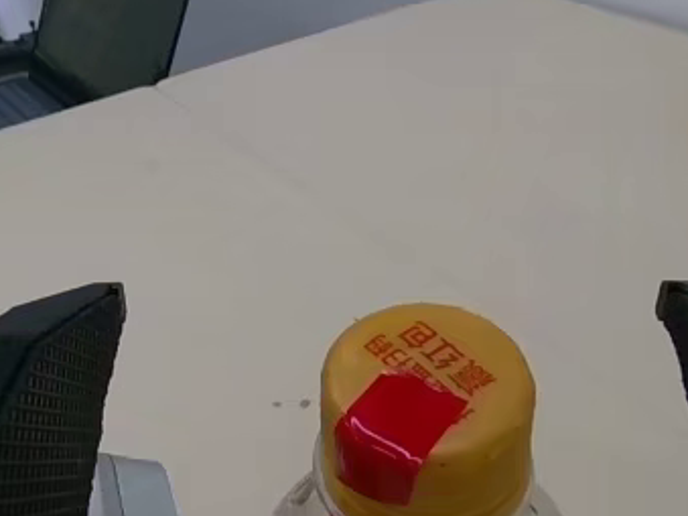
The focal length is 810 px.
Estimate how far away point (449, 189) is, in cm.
45.6
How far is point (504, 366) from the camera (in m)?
0.110
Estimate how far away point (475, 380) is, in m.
0.108
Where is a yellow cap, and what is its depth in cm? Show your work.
Location: (475, 470)
Edges: (323, 427), (530, 427)
Apparent span = 530 − 323 = 207 px
True span ≈ 2.7 cm
Distance from the camera = focal length × true span / apparent span = 810 × 2.7 / 207 = 10.6 cm
